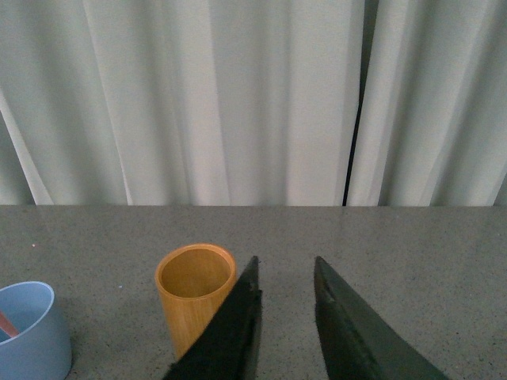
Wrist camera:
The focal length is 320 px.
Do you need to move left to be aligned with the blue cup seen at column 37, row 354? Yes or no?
yes
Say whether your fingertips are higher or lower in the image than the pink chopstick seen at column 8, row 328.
higher
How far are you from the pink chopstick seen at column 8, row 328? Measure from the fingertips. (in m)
0.306
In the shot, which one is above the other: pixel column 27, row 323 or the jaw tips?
the jaw tips
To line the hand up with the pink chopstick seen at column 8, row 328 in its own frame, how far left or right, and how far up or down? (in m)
0.228 left, 0.175 down
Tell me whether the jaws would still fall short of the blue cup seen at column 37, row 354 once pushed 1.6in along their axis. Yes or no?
yes
